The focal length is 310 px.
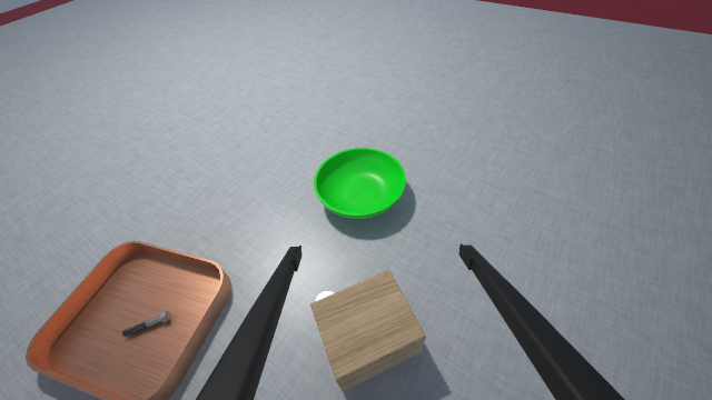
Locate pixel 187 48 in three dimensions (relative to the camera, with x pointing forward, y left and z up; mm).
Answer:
(660, 354, 319)

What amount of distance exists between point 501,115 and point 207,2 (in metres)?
0.81

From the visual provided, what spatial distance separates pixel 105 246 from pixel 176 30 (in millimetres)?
594

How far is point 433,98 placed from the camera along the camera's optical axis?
0.49m

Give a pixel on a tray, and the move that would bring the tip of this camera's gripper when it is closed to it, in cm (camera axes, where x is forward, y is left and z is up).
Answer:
[126,303], offset (11.6, 23.5, -7.0)

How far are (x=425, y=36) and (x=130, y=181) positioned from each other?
0.57 m

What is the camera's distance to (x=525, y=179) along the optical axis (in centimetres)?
37.1

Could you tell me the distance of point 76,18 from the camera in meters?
0.82

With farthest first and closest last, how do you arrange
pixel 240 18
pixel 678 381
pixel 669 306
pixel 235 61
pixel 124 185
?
pixel 240 18 > pixel 235 61 > pixel 124 185 > pixel 669 306 > pixel 678 381

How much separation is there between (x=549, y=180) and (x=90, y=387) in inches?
19.25

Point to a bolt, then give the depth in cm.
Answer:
[147,323], 28.1 cm

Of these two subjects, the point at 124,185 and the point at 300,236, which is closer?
the point at 300,236

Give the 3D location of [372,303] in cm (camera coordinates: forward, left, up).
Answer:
(24.2, -1.2, -8.0)

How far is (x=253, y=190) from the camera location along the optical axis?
1.276 ft

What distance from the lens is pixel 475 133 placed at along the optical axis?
1.406ft

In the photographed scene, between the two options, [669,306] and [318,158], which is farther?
[318,158]

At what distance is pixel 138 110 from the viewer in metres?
0.52

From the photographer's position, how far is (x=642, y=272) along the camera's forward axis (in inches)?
11.44

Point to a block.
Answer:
(367, 329)

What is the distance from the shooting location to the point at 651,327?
261mm

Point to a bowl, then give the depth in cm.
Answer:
(359, 182), 38.0 cm
